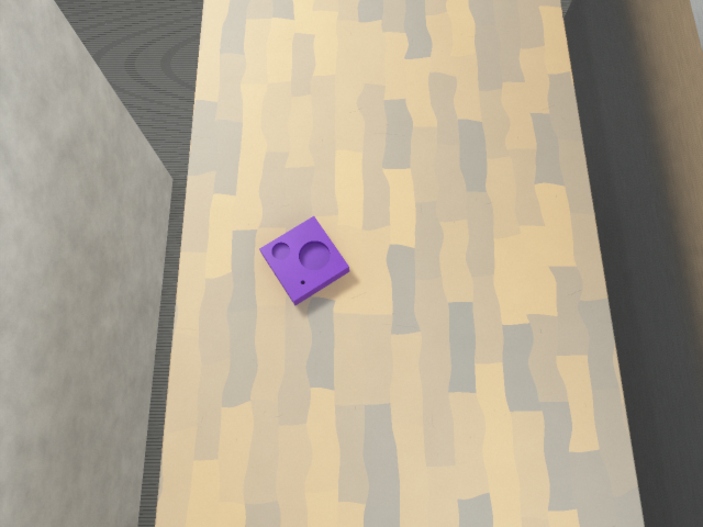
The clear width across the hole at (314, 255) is 4.6 cm.
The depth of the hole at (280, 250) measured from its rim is 0.7 cm.
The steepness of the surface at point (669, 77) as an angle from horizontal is 90°.
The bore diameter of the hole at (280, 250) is 2.7 cm.
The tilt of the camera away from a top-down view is 19°.
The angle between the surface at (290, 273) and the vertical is 90°.
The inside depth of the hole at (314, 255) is 1.1 cm.
